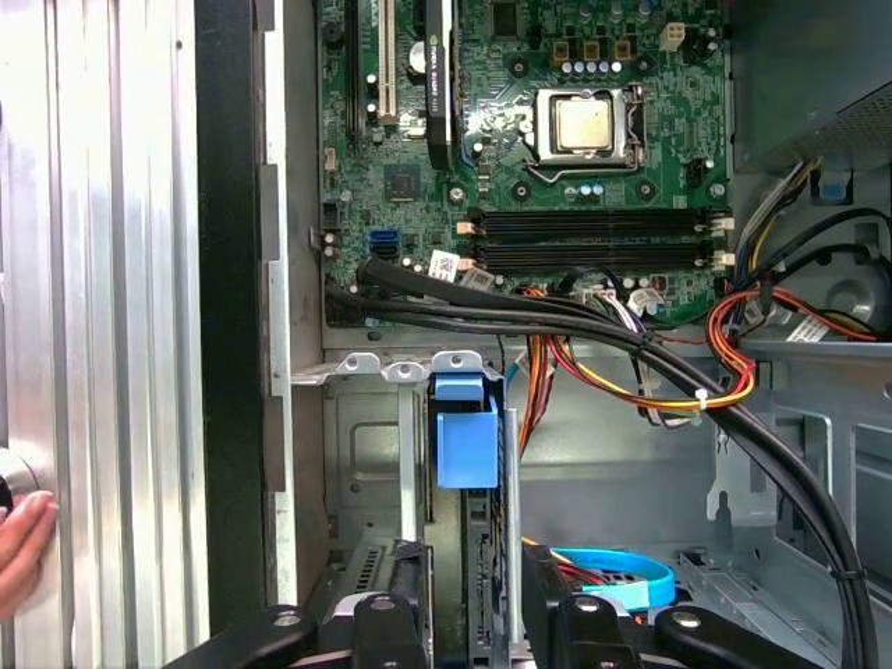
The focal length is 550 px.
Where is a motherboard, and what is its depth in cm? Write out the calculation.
Pixel: (512, 145)
Edges: (321, 160), (725, 160)
Size in the image = 725 − 321 = 404 px
Actual size ≈ 24.4 cm
Depth = focal length × actual size ÷ size in the image = 550 × 24.4 ÷ 404 = 33.2 cm
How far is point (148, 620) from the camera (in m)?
0.354
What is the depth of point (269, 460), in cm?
17.8
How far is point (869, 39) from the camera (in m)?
0.229
